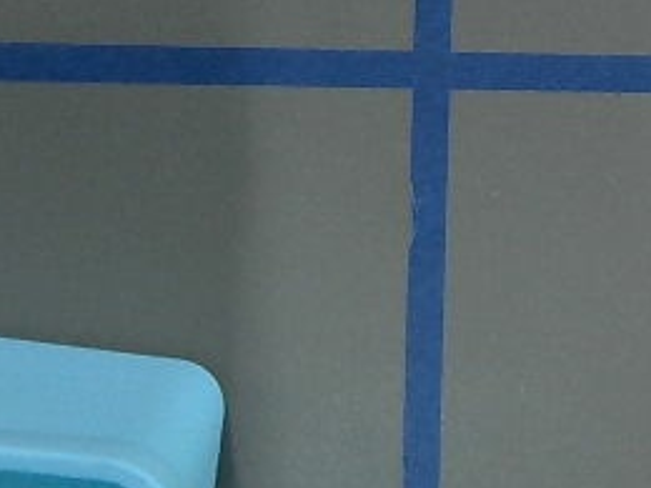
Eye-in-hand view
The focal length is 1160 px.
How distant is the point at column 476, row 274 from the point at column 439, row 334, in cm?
roughly 1.9 cm
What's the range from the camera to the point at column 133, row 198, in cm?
About 31.8 cm from the camera.
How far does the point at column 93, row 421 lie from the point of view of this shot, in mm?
It's about 249 mm away.
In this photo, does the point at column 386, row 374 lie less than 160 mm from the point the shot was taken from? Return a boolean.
false
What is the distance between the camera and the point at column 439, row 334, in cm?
Approximately 31.6 cm.
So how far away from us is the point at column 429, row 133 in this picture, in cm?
It's 30.8 cm away.
